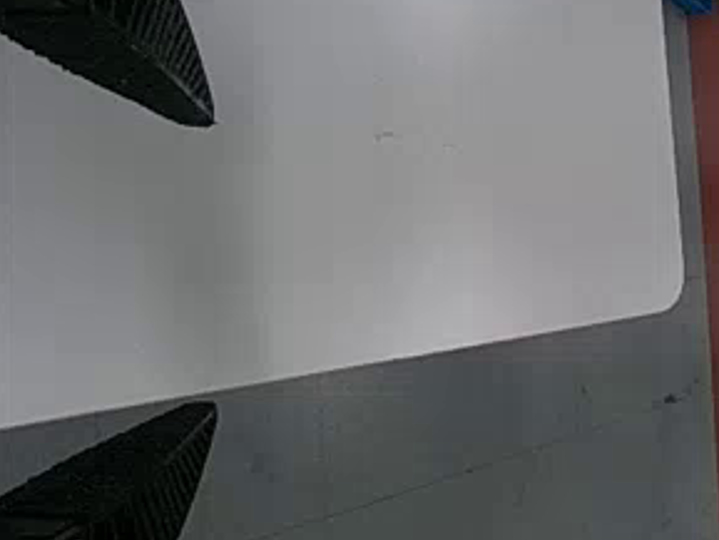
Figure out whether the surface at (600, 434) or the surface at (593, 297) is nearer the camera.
surface at (593, 297)
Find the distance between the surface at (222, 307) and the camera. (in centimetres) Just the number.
29.2
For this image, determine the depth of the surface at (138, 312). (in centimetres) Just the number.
27.4
